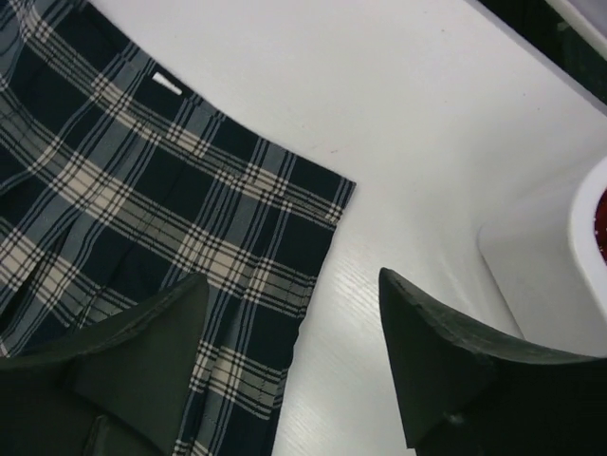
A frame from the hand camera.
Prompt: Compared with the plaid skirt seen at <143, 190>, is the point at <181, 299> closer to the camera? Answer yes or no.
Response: Yes

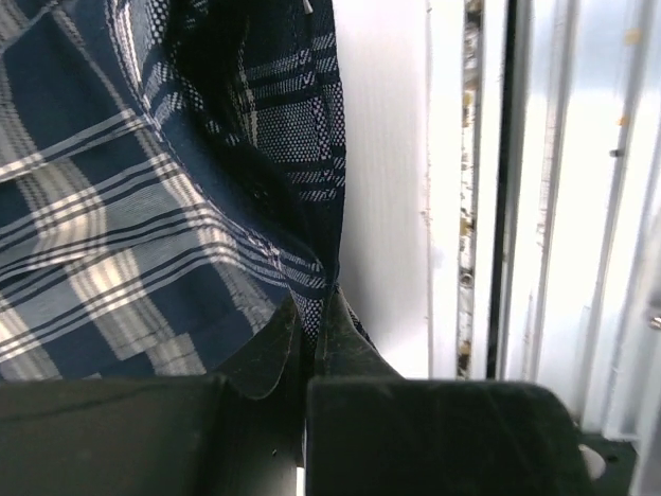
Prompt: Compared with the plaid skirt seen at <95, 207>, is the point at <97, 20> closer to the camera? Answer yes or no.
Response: Yes

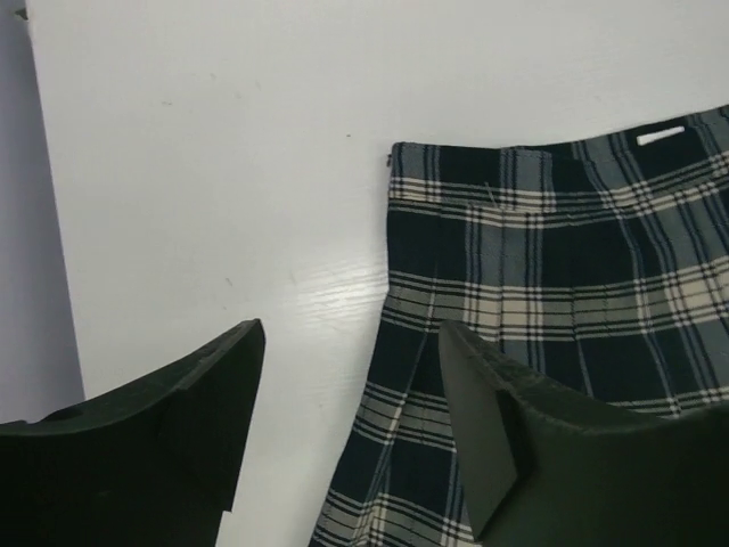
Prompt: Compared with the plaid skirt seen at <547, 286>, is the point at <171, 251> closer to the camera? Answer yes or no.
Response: No

